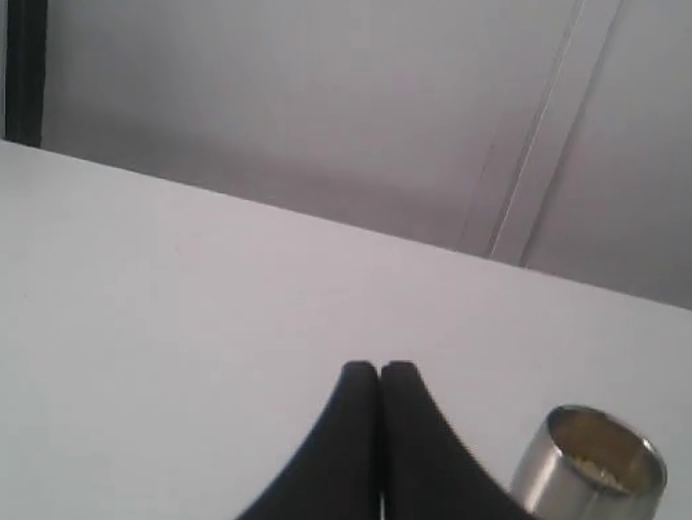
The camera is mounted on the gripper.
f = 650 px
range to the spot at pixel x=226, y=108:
43.0 inches
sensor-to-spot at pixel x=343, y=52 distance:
41.4 inches
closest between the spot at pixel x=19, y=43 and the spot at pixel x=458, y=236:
the spot at pixel x=19, y=43
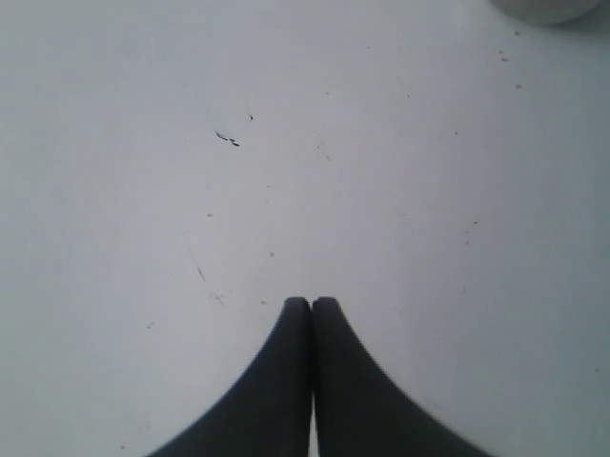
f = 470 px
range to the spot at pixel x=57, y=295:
9.4 inches
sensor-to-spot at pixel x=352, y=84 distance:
9.5 inches
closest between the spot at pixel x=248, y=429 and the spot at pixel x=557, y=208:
the spot at pixel x=248, y=429
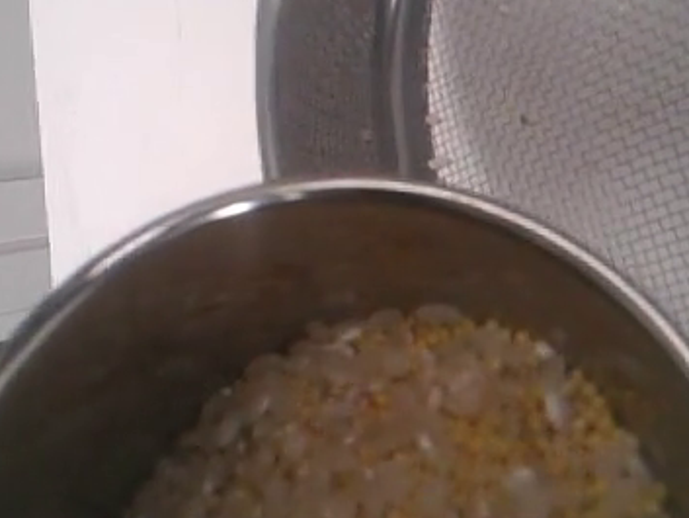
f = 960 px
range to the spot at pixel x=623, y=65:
8.0 inches
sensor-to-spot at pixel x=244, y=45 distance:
12.5 inches
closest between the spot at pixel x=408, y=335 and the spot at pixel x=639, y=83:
the spot at pixel x=408, y=335
